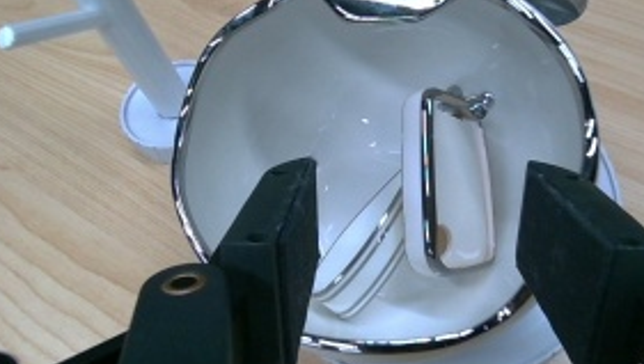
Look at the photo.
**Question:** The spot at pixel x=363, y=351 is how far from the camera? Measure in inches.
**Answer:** About 5.6 inches.

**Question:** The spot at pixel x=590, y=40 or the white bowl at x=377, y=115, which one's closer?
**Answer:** The white bowl at x=377, y=115.

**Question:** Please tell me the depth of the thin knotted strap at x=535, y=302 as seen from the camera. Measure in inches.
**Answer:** I can't spot any thin knotted strap.

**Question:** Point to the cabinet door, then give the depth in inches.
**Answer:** I don't see the cabinet door anywhere in the frame.

